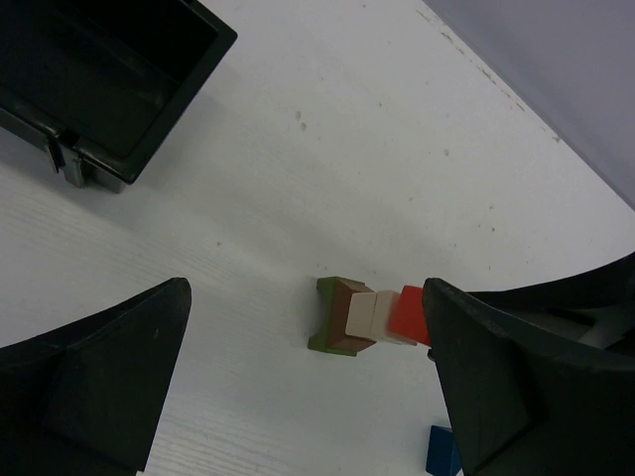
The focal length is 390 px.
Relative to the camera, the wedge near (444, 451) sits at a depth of 35.0 cm.
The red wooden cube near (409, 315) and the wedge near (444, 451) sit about 20.7 cm from each other.
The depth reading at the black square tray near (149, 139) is 20.6 cm.
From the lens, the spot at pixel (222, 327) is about 28.6 cm away.
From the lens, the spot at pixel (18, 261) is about 23.1 cm away.
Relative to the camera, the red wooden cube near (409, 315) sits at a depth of 22.1 cm.
